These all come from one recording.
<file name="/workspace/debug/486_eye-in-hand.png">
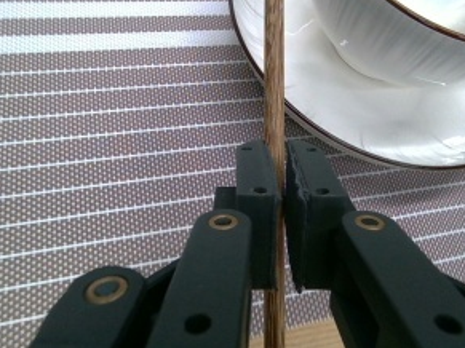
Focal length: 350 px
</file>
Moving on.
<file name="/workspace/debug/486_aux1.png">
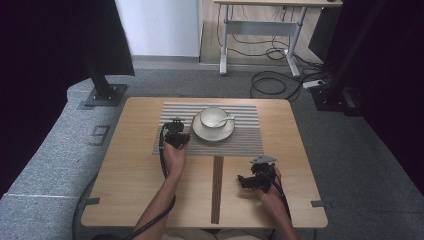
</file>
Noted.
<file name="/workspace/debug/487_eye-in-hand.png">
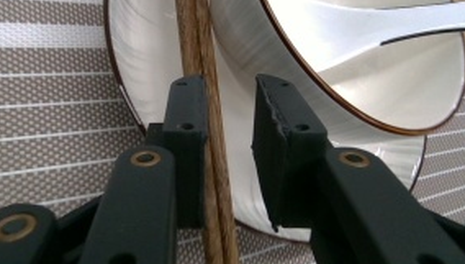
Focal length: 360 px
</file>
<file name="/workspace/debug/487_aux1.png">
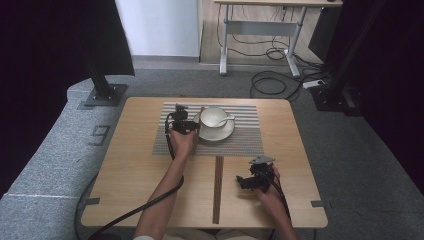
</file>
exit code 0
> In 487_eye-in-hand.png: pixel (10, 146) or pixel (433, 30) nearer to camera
pixel (10, 146)
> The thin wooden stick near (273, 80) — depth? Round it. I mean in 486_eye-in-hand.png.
0.11 metres
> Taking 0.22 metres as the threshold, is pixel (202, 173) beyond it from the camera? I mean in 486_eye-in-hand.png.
no
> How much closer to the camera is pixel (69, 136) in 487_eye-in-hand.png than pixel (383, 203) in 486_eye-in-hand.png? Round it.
0.04 metres
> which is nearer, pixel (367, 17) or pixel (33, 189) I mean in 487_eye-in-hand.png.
pixel (33, 189)
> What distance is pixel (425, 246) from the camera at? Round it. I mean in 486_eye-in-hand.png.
0.17 metres
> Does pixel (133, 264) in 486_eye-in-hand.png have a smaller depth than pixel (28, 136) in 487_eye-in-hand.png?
no
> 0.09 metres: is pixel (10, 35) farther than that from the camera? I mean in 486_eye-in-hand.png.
yes
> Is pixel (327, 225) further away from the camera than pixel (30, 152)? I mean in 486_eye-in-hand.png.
no
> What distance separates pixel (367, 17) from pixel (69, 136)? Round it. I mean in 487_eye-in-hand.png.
0.14 metres
